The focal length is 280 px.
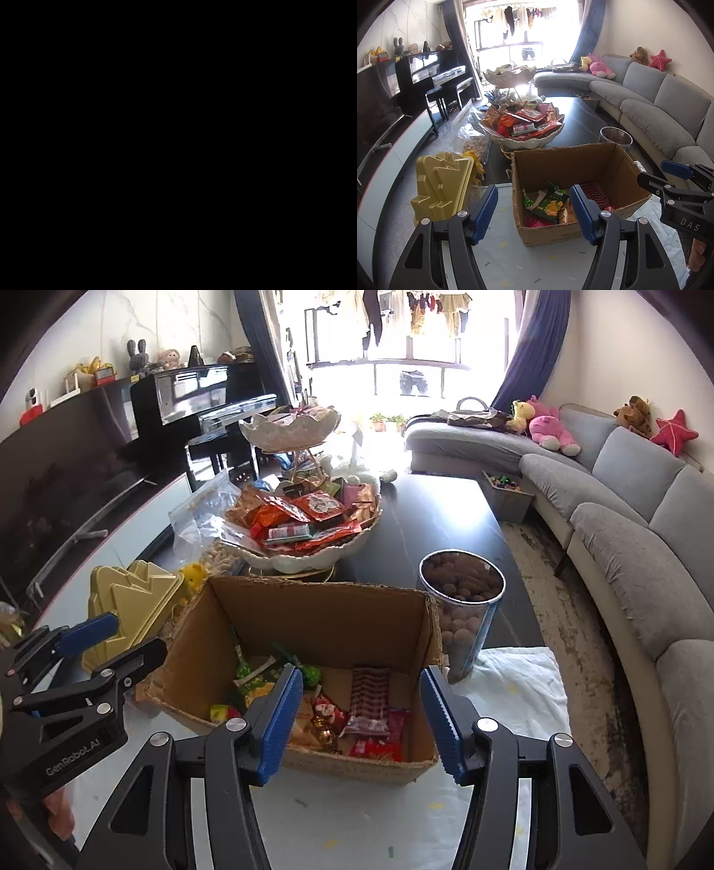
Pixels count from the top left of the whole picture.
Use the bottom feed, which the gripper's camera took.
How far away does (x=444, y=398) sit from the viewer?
2.963 metres

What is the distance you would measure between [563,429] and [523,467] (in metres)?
0.778

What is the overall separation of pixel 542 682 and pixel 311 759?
12.60 inches

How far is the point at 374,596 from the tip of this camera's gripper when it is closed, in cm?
12.5

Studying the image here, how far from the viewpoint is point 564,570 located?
3.607 feet

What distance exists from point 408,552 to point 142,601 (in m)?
0.477

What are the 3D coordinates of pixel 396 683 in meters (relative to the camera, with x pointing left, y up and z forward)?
(-0.044, -0.107, 0.325)

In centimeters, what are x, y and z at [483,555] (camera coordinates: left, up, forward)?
(-25.8, 9.0, 53.6)

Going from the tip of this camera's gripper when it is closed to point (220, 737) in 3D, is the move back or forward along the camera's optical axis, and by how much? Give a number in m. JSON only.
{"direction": "back", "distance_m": 0.063}

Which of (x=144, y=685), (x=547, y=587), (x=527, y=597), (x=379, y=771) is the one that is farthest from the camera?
(x=547, y=587)

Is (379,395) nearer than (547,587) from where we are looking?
No

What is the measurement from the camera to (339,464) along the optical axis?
73.8cm

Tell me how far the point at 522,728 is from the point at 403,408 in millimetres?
4065

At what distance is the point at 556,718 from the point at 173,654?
453 mm

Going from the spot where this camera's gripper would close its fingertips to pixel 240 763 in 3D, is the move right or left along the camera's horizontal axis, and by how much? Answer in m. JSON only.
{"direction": "left", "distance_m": 0.035}

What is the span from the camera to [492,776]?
5.3 cm

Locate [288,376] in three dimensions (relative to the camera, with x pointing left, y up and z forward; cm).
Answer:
(66.8, 202.9, 184.8)

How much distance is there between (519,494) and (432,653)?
58.37 inches

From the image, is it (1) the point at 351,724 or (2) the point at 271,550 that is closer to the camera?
(1) the point at 351,724

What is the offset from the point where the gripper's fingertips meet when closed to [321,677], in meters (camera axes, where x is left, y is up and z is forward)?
(0.052, -0.066, 0.207)

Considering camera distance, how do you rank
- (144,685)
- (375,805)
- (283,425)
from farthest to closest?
(283,425) → (144,685) → (375,805)

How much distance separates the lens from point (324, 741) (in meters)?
0.268

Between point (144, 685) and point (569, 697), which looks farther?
point (569, 697)

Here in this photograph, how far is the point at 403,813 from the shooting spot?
221mm

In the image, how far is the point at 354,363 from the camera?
2.788 metres

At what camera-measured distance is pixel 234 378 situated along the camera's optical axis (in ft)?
5.244

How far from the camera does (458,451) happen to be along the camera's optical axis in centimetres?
146.7
